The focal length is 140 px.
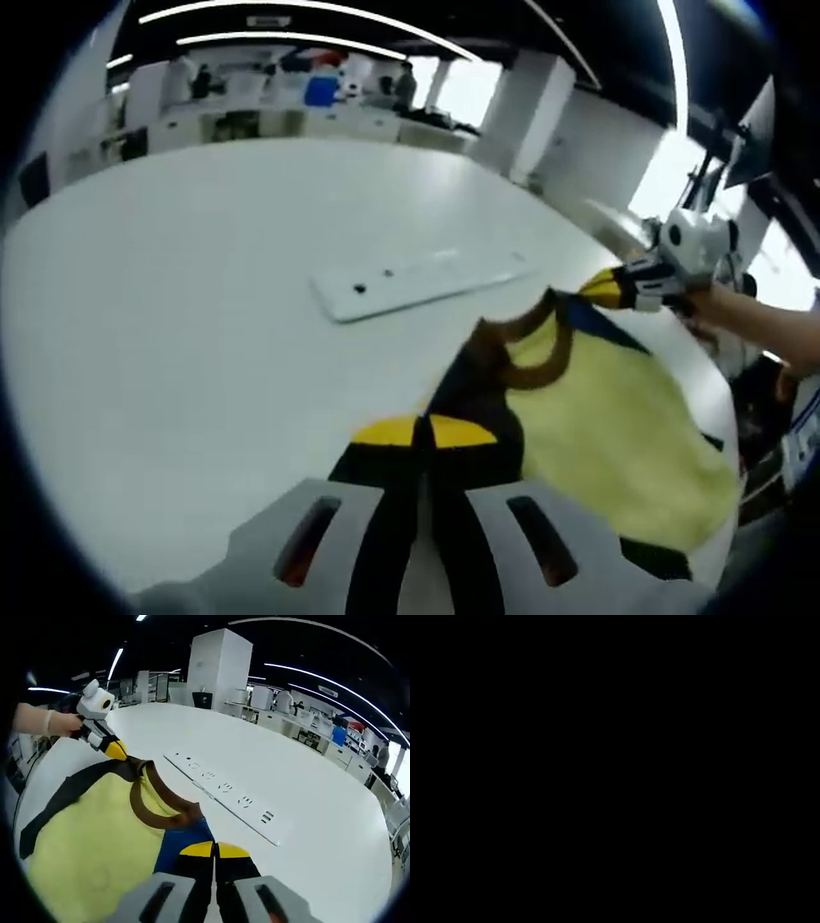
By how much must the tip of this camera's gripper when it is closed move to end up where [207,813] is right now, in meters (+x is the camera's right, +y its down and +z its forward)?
(-0.018, -0.007, 0.057)

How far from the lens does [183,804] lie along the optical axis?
0.177m

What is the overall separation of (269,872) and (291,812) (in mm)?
118

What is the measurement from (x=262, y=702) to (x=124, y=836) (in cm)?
232.0

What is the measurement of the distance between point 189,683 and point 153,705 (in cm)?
200.0

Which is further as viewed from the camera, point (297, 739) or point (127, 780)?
point (297, 739)

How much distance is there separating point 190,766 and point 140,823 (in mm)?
161

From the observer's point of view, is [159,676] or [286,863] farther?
[159,676]

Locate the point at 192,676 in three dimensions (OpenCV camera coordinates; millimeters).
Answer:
(-453, -2348, 2418)

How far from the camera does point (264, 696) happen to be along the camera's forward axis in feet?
5.747

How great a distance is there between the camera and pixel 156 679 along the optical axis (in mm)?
4525

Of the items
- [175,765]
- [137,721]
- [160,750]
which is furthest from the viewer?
[137,721]

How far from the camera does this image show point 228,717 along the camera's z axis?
79.0 centimetres

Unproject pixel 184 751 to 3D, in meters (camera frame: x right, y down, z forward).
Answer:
(-0.070, -0.070, 0.335)

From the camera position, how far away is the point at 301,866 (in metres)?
0.118

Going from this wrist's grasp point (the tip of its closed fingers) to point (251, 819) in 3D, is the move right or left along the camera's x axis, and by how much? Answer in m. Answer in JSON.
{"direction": "right", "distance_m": 0.045}

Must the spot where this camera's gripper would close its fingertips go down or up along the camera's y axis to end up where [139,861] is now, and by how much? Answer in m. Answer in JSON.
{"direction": "down", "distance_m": 0.032}

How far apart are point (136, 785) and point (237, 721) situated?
0.677 metres

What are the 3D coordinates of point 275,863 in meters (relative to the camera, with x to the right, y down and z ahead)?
(0.076, 0.102, 0.127)

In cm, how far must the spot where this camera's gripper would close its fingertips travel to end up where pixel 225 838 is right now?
3.3

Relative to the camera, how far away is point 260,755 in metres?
0.368

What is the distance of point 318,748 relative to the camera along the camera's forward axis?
3176 millimetres

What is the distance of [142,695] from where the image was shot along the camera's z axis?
4593 mm

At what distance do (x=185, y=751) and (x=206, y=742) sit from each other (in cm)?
8.7

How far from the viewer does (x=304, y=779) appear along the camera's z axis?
0.296 meters

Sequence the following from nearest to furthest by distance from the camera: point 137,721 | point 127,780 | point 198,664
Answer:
1. point 127,780
2. point 137,721
3. point 198,664

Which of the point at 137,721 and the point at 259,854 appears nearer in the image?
the point at 259,854
